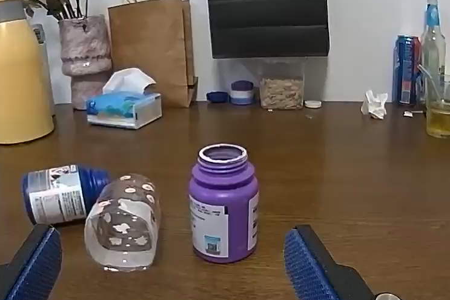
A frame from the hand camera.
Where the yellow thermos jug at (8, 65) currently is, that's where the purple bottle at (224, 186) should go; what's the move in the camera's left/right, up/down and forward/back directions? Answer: 36.0 centimetres to the left, 16.9 centimetres up, 36.4 centimetres forward
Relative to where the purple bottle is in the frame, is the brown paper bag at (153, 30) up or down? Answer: up
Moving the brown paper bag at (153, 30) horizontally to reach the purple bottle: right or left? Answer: right
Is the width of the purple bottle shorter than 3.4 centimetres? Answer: no
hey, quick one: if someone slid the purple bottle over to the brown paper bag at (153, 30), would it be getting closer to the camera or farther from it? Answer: farther
